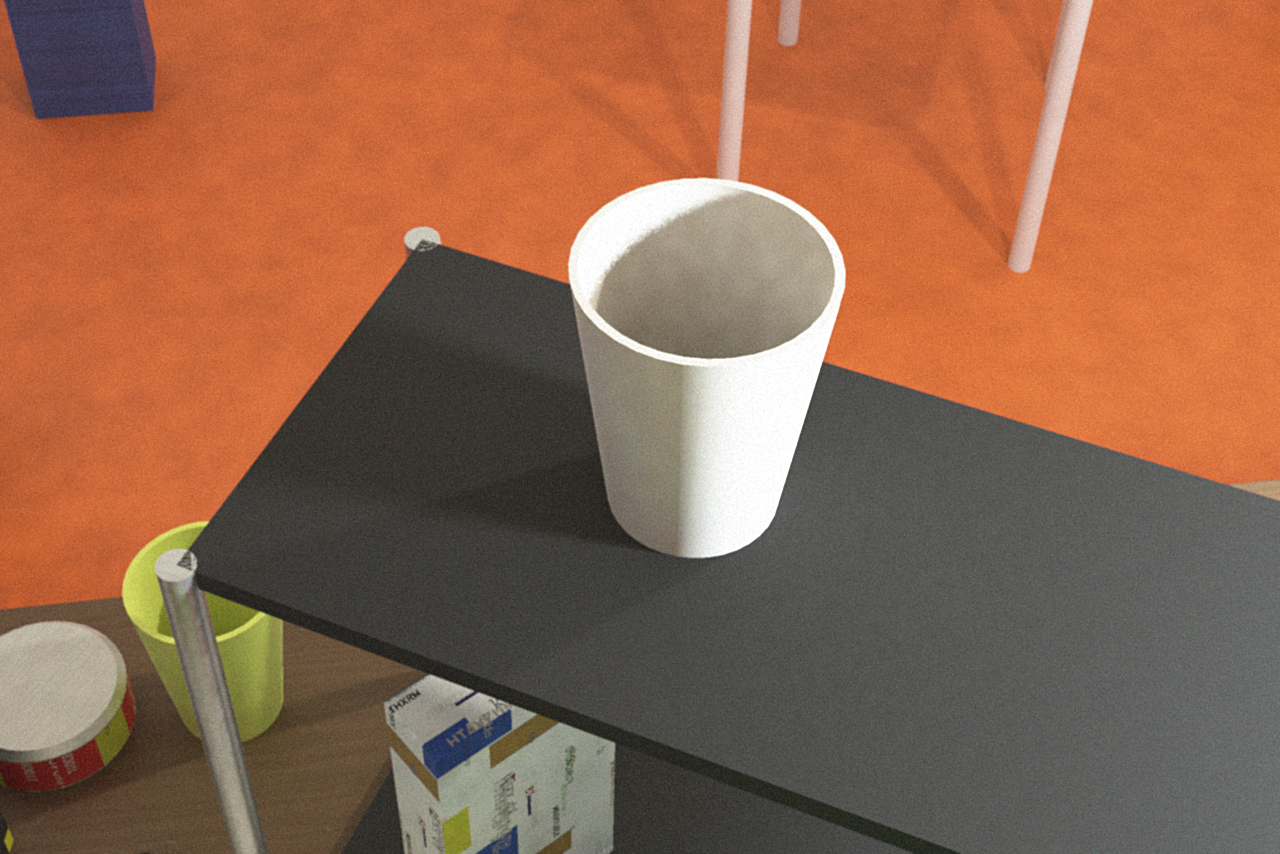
Q: Tell me the distance from the viewpoint to the box at (495, 776). A rough figure will do. Tell me briefly.
A: Maybe 779 millimeters.
Q: Find the distance between the cup at (701, 300) and the camera. A rough figure will do. Tell me briefly.
A: The depth is 655 millimeters.
Q: What distance is the spot at pixel (932, 834) from the camera at? A rough figure will do. Tell me briefly.
A: It's roughly 583 millimeters from the lens.
Q: Of the spot at pixel (332, 211) and the spot at pixel (740, 622), which lies nearer to the camera? Tell me briefly.
A: That's the spot at pixel (740, 622).
Q: Tell me which of the spot at pixel (1273, 74) and the spot at pixel (63, 779) sits nearer to the lens. Tell me briefly.
A: The spot at pixel (63, 779) is the nearer one.
Q: So how far away from us is the spot at pixel (1271, 182) in this picture? A rough figure will do. Tell me briefly.
A: Somewhere near 2475 millimeters.
Q: The spot at pixel (1144, 563) is how far from the camera? A rough figure will do. Tell me briefly.
A: 658 millimeters or so.
